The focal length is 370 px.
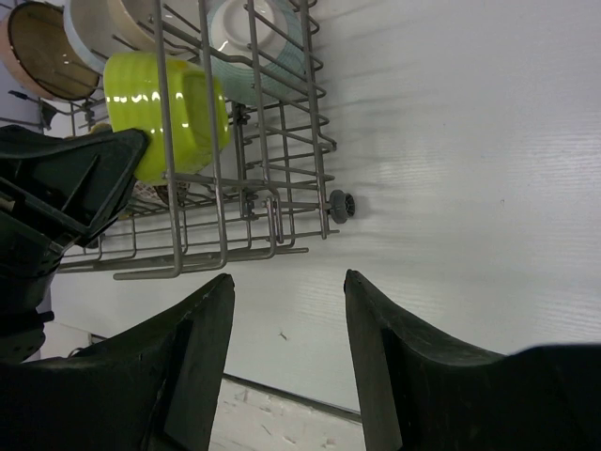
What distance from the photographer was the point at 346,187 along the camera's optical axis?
0.409 meters

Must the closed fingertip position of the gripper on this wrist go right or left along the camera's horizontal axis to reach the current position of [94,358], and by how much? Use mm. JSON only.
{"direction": "left", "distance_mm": 31}

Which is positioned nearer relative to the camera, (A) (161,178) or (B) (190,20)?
(A) (161,178)

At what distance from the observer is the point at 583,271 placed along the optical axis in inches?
12.12

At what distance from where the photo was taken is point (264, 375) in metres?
0.487

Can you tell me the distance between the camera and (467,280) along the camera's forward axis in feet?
1.161

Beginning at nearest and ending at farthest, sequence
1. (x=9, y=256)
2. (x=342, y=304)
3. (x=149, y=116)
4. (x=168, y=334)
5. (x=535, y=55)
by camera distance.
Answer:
(x=168, y=334) → (x=149, y=116) → (x=9, y=256) → (x=535, y=55) → (x=342, y=304)

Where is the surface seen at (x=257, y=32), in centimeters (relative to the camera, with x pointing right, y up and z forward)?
(-3.9, 17.1, 32.2)

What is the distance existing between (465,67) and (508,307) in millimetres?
226

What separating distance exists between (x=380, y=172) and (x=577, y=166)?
0.169 metres

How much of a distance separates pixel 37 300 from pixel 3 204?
0.111m

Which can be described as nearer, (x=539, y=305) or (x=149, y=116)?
(x=149, y=116)

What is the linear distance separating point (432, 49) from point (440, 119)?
0.226 feet

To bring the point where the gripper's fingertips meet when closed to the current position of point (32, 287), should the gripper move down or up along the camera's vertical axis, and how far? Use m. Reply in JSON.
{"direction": "down", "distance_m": 0.030}

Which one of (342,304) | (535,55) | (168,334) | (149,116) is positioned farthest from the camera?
(342,304)

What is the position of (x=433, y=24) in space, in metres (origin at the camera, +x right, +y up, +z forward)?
(0.127, 0.196, 0.354)

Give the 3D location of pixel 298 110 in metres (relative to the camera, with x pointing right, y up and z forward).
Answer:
(-0.004, 0.132, 0.416)

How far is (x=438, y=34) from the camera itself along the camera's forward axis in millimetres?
353

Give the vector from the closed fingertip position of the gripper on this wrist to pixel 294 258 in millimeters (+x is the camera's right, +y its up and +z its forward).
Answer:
(-4, -17, 301)

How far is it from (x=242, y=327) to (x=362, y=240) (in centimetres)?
21.2

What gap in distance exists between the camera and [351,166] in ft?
1.329

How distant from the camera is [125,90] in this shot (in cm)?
24.6

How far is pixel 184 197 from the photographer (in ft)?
1.557

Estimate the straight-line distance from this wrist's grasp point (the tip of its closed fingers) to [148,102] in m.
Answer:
0.173

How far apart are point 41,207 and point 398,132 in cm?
31.6

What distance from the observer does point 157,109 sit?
9.77 inches

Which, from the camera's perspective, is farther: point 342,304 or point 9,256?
point 342,304
